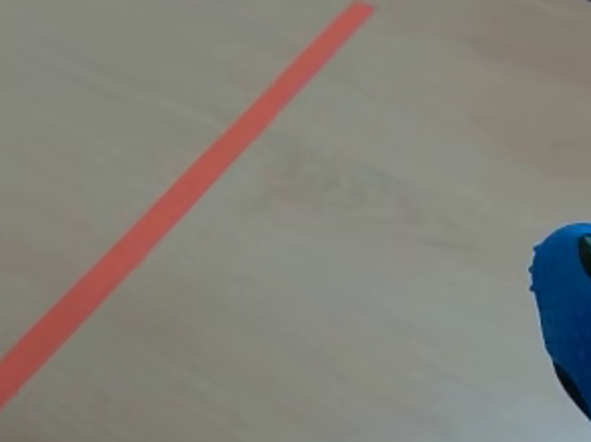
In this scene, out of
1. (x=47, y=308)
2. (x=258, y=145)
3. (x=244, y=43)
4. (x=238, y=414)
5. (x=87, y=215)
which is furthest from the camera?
(x=244, y=43)

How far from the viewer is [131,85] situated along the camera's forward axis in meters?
0.532

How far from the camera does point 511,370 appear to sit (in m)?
0.381

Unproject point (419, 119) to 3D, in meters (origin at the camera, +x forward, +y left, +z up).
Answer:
(0.510, -0.080, 0.065)

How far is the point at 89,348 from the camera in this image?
38.5 centimetres

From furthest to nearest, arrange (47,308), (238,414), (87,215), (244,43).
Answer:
1. (244,43)
2. (87,215)
3. (47,308)
4. (238,414)

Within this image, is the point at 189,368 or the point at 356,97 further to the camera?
the point at 356,97

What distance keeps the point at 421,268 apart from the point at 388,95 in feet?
0.491

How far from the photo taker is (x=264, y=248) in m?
0.432

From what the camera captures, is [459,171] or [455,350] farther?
[459,171]

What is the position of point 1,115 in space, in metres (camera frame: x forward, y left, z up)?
(0.509, 0.191, 0.069)

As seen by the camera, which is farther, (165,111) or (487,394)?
(165,111)

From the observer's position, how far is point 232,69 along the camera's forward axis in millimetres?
545

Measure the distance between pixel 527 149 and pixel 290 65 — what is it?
0.171m

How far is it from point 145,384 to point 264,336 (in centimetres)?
6.2

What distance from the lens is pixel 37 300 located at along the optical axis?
405 millimetres

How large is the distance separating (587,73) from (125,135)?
318 millimetres

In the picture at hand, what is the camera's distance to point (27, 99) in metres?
0.521

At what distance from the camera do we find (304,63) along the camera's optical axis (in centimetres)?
55.1

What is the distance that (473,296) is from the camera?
1.350 feet

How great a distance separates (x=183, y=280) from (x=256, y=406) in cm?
8.6

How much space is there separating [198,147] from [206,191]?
0.129 ft

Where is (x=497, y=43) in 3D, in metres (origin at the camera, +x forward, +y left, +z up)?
(0.572, -0.146, 0.129)
